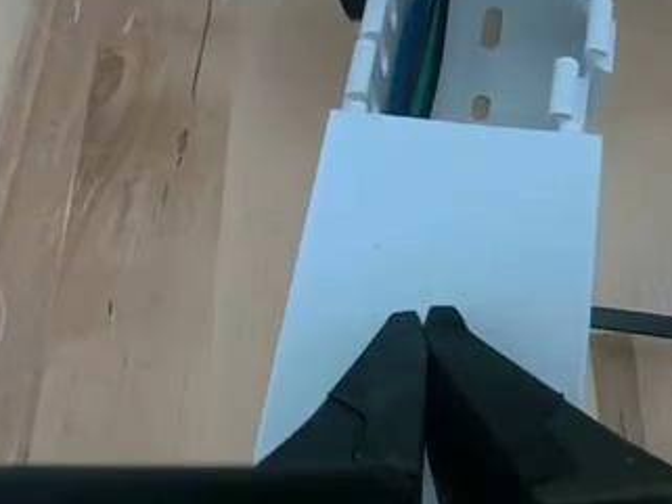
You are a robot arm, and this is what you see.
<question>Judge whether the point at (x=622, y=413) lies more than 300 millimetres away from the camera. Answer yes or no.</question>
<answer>No</answer>
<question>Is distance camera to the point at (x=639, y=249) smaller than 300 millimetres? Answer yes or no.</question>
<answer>Yes</answer>
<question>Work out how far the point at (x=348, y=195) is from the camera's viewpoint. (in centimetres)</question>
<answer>Around 11.5 centimetres</answer>
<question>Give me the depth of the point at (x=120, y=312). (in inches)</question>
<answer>Around 6.4 inches</answer>
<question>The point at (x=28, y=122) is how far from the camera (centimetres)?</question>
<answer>Around 18.5 centimetres</answer>
